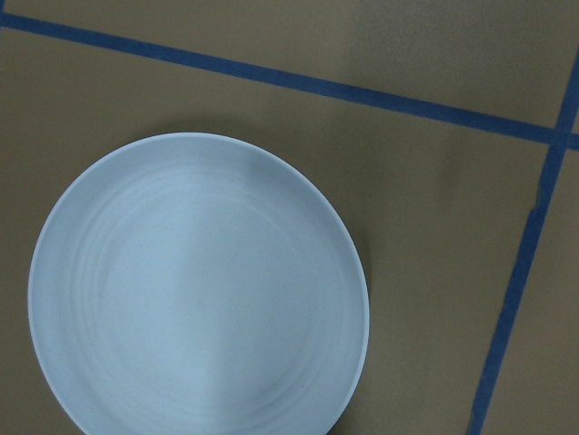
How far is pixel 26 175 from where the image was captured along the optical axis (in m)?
0.312

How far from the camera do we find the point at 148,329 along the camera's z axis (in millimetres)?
295

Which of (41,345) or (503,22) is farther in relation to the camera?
(41,345)

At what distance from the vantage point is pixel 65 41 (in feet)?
0.979

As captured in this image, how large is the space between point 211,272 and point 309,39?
168 millimetres

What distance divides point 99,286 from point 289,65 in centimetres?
19.8

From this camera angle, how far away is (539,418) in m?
0.268

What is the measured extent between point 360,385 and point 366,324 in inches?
2.37

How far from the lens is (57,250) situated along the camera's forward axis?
284 millimetres

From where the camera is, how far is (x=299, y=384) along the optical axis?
278mm

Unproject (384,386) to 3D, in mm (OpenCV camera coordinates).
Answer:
(64, 113, 283)

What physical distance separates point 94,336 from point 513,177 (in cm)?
29.6

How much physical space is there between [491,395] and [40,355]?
0.981 feet

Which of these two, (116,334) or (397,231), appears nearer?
(397,231)

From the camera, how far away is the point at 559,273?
0.858ft

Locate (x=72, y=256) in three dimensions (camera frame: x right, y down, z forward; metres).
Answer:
(-0.147, 0.026, 0.287)

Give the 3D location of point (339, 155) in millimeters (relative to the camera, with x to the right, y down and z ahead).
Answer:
(33, -41, 277)

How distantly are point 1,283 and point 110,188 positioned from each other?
0.426 ft

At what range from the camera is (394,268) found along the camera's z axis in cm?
27.7

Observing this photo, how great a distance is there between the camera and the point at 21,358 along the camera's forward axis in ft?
1.046
